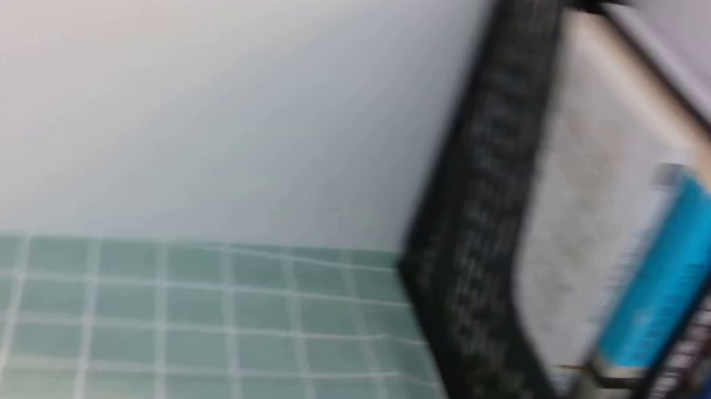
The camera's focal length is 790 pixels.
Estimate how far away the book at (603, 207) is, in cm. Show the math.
Actual size: about 17.7 cm
Edge pixels: (567, 392), (634, 55)
Apparent size = sqrt((634 - 567)^2 + (392 - 55)^2) = 344 px
Depth = focal length * actual size / apparent size = 790 * 17.7 / 344 = 40.6 cm
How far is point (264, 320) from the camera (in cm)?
59.3
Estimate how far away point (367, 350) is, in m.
0.586
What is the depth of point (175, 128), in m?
0.560
